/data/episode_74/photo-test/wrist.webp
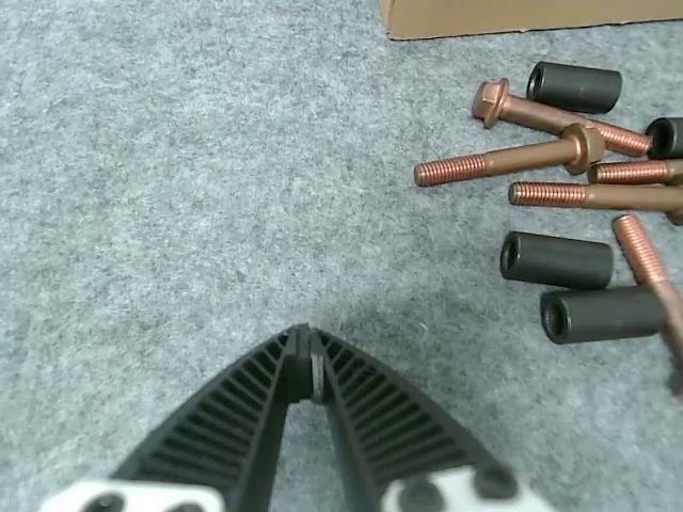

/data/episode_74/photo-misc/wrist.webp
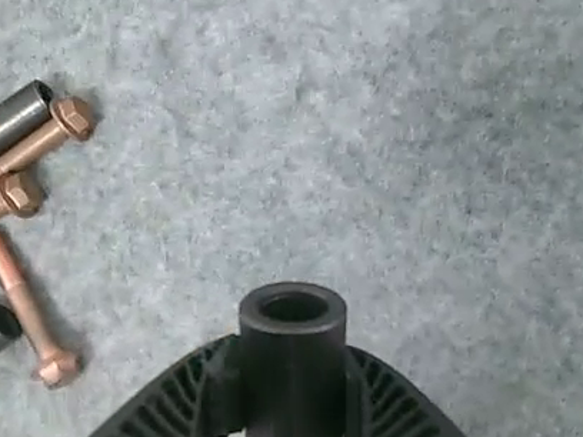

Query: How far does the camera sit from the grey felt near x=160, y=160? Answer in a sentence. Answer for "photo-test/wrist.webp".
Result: The distance from the camera to the grey felt near x=160, y=160 is 14.1 centimetres.
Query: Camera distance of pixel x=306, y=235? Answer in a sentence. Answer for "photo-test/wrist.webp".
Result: The estimated depth of pixel x=306, y=235 from the camera is 14.3 centimetres.
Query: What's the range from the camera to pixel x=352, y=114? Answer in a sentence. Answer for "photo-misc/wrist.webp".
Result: The image puts pixel x=352, y=114 at a depth of 25.8 centimetres.
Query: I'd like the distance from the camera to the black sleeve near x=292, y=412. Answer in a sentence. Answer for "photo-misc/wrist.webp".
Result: Measured from the camera, the black sleeve near x=292, y=412 is 11.8 centimetres away.
